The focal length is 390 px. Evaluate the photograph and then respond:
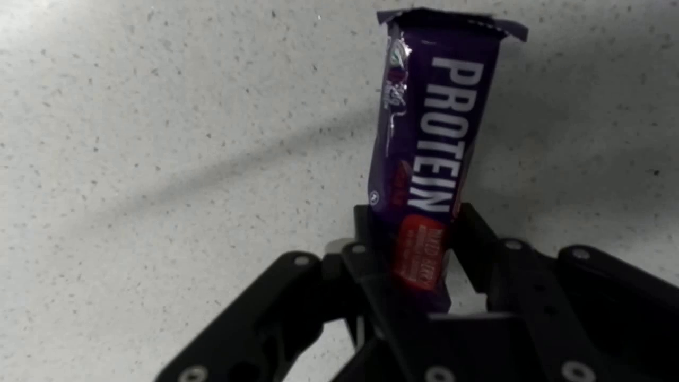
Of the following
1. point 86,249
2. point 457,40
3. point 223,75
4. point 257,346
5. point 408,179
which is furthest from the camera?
point 86,249

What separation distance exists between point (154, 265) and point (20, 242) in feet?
0.268

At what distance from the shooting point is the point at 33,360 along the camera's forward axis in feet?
0.916

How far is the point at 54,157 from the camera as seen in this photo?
0.210 metres

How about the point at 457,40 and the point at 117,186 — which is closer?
the point at 457,40

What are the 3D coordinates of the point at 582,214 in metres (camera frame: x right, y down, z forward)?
(0.127, 0.015, 0.205)

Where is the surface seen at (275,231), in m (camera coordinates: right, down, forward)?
(-0.039, 0.026, 0.221)

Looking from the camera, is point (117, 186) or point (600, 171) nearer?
point (600, 171)

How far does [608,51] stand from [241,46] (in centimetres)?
16.4

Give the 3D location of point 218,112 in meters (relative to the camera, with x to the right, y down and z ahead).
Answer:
(-0.062, -0.037, 0.193)

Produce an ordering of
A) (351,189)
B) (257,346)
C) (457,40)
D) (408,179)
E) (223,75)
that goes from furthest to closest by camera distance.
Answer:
(351,189)
(223,75)
(408,179)
(457,40)
(257,346)

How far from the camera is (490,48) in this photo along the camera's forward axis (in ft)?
0.395

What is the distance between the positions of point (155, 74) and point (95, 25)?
32 mm

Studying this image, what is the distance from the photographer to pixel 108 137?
203mm

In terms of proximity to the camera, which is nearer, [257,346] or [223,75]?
[257,346]

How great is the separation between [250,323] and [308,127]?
119 mm

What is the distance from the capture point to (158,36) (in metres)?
0.180

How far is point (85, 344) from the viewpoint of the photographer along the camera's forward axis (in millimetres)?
269

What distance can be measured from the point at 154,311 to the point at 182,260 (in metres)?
0.048

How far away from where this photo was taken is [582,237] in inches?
8.29

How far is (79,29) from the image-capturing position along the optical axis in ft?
0.593

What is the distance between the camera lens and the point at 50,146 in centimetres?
20.7

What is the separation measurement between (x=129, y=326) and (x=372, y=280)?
8.92 inches
